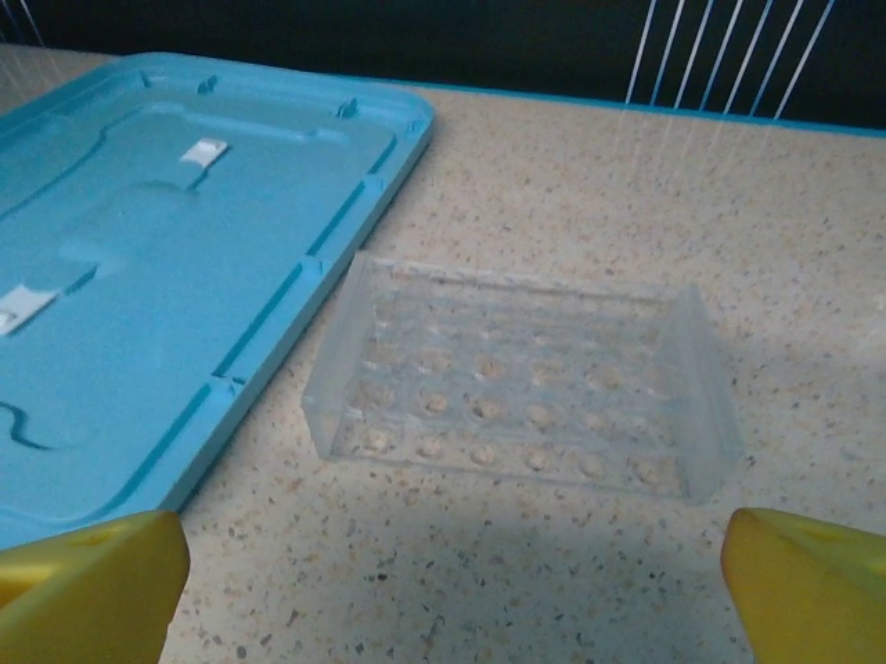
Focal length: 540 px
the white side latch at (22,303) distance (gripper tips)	23.5 cm
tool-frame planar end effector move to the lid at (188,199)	13.9 cm left / 1.1 cm up
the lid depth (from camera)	28.8 cm
